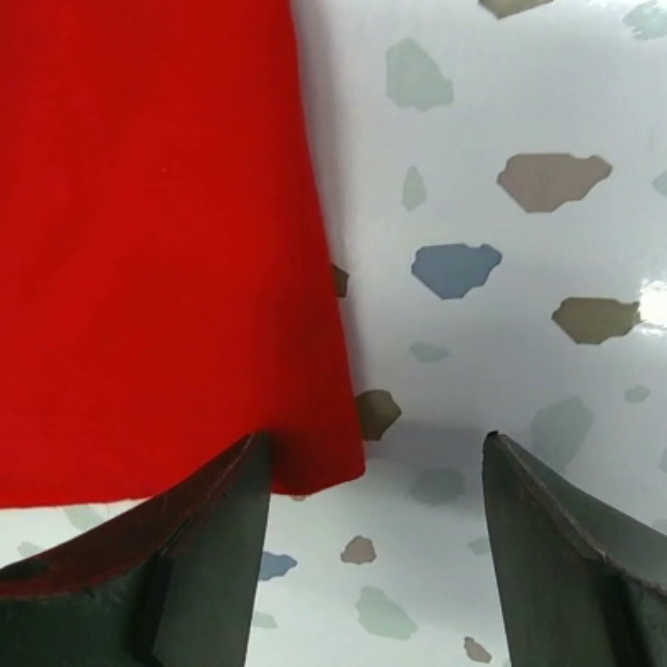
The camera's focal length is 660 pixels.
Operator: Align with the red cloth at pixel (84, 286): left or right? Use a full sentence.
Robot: To grasp the red cloth, the jaws have to slide left.
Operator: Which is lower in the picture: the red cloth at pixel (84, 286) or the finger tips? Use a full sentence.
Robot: In the picture, the finger tips appear lower than the red cloth at pixel (84, 286).
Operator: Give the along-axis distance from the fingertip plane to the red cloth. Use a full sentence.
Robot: Along where the gripper points, the separation between its tips and the red cloth is 34 mm.
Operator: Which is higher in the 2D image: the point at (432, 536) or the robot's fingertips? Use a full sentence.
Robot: In the 2D image, the robot's fingertips appear higher than the point at (432, 536).
